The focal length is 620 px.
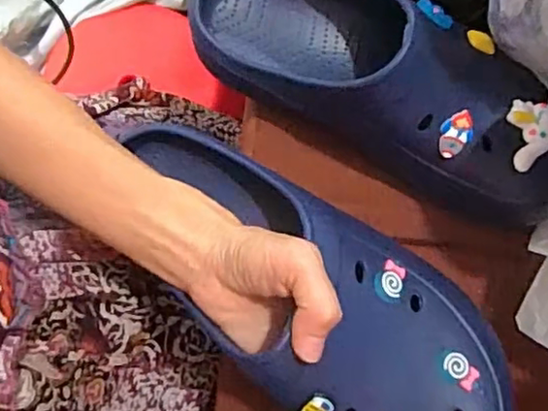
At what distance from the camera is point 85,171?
354 mm

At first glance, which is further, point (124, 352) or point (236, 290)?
point (124, 352)

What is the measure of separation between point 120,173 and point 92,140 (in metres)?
0.026

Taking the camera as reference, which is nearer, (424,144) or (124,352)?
(424,144)

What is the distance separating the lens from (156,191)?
1.165 feet

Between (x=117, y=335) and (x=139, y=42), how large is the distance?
1.769 feet

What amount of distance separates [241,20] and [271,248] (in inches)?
7.09

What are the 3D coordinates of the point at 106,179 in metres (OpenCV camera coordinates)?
(-0.094, -0.015, 0.353)

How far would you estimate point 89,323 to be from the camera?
44.4 centimetres

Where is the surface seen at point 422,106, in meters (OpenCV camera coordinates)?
(0.085, -0.057, 0.351)

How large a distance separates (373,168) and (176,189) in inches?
5.39

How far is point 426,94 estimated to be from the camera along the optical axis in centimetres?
34.9

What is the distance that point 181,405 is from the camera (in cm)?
48.3

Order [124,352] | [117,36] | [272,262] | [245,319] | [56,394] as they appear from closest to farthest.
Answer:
[272,262], [245,319], [56,394], [124,352], [117,36]

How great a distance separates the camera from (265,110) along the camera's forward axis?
42.6 centimetres

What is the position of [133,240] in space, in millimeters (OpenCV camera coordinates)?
(-79, 19, 357)

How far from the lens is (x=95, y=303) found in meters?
0.447

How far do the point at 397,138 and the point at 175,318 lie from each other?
0.241 meters

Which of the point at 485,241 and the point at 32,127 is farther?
the point at 485,241

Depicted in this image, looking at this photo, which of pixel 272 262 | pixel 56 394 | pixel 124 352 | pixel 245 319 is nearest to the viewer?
pixel 272 262

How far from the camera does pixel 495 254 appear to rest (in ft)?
1.382

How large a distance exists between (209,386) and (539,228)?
272 millimetres

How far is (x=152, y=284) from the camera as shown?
19.42 inches
